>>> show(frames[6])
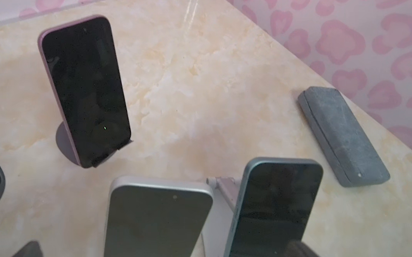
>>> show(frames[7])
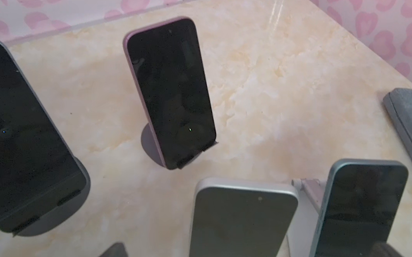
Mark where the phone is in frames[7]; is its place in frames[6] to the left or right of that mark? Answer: left
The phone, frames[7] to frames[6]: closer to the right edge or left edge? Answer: left edge
